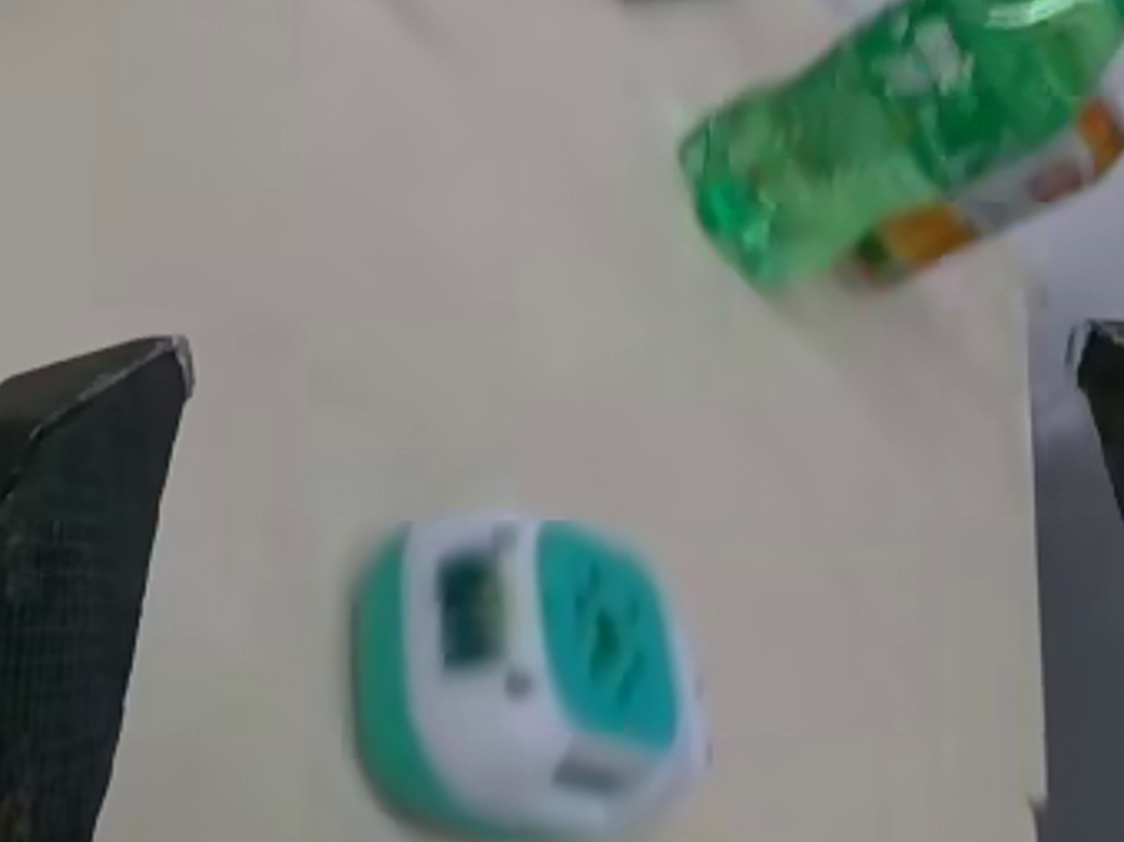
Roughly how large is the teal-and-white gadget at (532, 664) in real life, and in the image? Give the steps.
Physical size ≈ 5.2 cm
Opposite edges: (532, 518), (532, 837)
Size in the image = 837 − 518 = 319 px
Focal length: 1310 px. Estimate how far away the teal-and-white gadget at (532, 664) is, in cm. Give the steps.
Depth = focal length × physical size ÷ size in the image = 1310 × 5.2 ÷ 319 = 21.4 cm
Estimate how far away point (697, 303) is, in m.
0.407
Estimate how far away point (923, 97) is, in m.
0.384
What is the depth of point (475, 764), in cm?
20.6
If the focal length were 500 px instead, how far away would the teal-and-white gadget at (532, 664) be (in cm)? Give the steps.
Depth = focal length × physical size ÷ size in the image = 500 × 5.2 ÷ 319 = 8.2 cm
